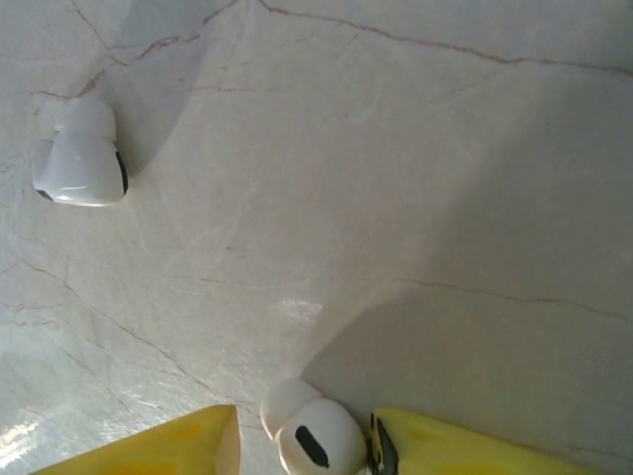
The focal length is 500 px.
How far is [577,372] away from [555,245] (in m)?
0.019

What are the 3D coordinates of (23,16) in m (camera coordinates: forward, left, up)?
(0.113, 0.069, 0.052)

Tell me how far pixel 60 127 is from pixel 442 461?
0.311 ft

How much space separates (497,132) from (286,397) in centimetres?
6.2

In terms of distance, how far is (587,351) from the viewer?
0.070 m

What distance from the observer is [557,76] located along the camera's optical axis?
2.50 inches

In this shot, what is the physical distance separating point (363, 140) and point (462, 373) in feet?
0.134

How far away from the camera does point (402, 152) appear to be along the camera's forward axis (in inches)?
3.00

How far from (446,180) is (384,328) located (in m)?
0.028

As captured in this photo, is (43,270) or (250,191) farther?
(43,270)

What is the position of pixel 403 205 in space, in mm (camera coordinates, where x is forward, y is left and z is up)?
(78, -14, 5)

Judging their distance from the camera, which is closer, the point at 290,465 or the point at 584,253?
the point at 584,253

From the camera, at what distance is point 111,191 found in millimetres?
102

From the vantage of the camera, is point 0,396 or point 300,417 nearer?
point 300,417

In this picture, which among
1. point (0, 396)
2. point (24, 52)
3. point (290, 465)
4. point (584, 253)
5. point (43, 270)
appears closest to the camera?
point (584, 253)

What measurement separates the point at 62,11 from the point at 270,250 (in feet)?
0.234

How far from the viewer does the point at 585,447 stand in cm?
7.4

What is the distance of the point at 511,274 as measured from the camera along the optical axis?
73 mm

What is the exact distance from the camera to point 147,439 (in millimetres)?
75

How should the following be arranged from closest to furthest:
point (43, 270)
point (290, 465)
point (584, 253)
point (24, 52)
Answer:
1. point (584, 253)
2. point (290, 465)
3. point (24, 52)
4. point (43, 270)

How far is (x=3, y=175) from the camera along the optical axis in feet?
0.444

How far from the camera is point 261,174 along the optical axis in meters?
0.090

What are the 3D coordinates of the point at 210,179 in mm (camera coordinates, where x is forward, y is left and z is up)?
(97, 21, 11)
